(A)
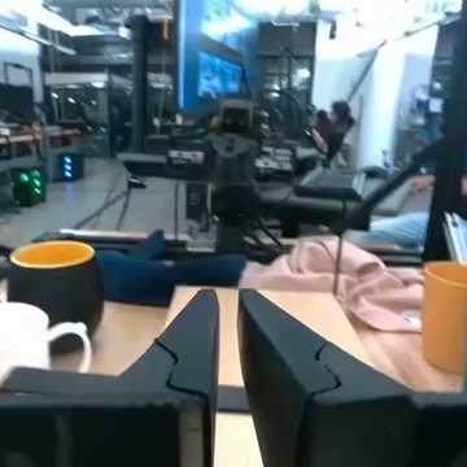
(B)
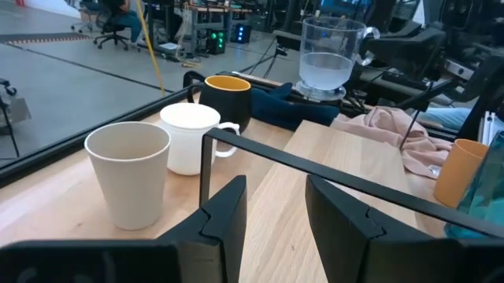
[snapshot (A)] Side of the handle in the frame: left.
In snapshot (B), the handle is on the right.
